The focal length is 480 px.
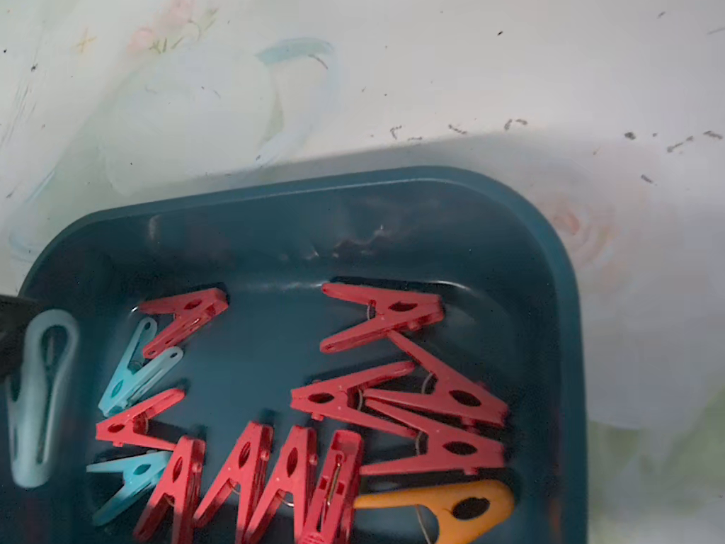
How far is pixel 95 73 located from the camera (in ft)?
1.220

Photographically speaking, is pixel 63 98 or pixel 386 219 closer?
pixel 386 219

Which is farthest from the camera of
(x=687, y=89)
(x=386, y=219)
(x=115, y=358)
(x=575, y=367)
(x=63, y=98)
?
(x=63, y=98)

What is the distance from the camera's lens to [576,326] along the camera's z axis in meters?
0.149

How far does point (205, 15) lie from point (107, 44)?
0.098 m

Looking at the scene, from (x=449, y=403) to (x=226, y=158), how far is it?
19.3 cm

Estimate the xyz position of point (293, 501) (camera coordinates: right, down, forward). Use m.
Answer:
(-0.032, 0.098, 0.209)

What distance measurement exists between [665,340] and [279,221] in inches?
6.06

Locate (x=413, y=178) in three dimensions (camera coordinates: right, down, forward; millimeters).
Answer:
(16, -29, 178)

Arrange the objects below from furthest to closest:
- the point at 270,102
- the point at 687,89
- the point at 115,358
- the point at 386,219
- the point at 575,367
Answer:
1. the point at 270,102
2. the point at 115,358
3. the point at 687,89
4. the point at 386,219
5. the point at 575,367

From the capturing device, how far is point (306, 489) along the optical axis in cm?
20.5

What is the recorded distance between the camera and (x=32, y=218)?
13.20 inches

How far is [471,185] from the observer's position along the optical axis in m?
0.172

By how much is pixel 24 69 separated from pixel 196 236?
33.6 cm

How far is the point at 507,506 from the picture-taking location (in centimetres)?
18.6

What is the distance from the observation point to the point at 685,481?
187 millimetres

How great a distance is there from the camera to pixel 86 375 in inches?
9.74

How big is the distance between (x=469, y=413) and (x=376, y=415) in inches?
1.54

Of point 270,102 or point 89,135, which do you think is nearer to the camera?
point 270,102

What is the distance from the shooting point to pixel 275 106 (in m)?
0.301

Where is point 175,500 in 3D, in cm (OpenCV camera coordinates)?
(-9.2, 10.5, 21.4)

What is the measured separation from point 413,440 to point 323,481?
0.137ft

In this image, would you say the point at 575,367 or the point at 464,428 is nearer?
the point at 575,367
